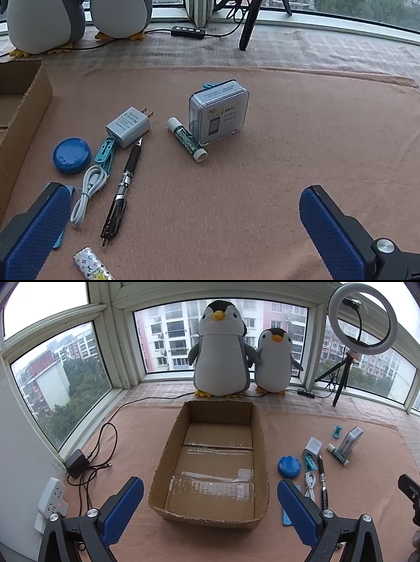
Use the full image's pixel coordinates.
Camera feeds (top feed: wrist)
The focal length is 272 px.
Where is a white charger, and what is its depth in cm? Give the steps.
Position in the image: (128, 128)
Edge pixels: (119, 115), (138, 138)
Span in pixels = √((138 − 119)² + (138 − 115)²) = 30 px
Physical span ≈ 4.0 cm
Depth = focal length × physical span / span in pixels = 272 × 4.0 / 30 = 36.3 cm
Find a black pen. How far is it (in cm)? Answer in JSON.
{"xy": [123, 189], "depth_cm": 28.9}
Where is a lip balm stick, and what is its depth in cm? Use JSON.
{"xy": [187, 145], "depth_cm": 32.8}
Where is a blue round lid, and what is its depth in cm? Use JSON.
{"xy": [71, 156], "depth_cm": 31.3}
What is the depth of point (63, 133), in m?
0.357
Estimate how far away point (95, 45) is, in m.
0.532
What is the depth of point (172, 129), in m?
0.351
